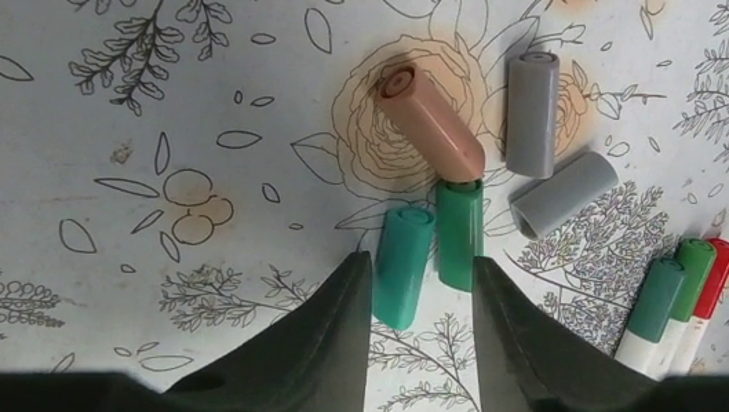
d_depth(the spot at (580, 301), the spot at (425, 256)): 0.048 m.
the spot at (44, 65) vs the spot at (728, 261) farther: The spot at (728, 261).
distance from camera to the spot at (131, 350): 0.139 m.
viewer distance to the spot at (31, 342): 0.130 m.
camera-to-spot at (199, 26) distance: 0.112 m.
